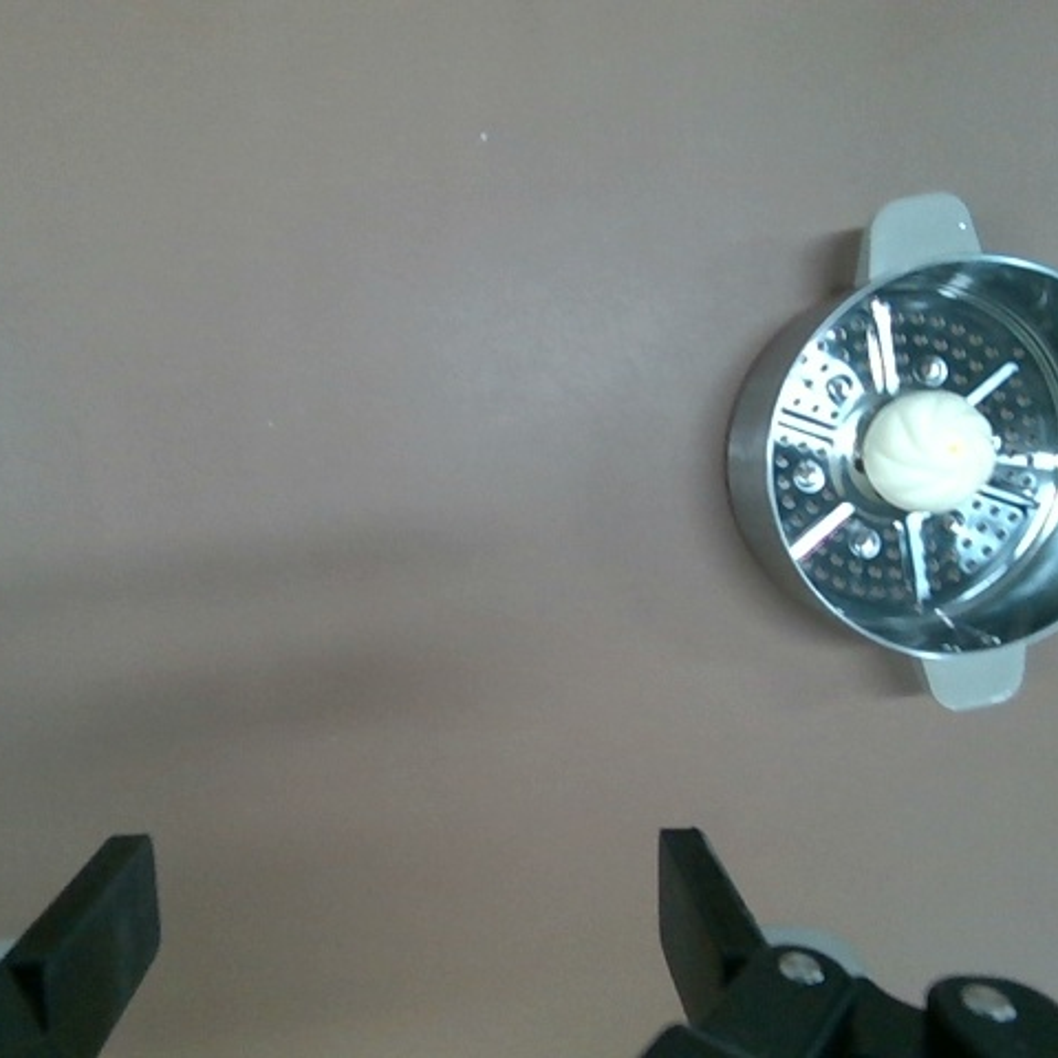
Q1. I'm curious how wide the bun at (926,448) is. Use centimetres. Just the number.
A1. 7.6

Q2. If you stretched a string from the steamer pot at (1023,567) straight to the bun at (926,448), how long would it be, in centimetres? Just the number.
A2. 12.2

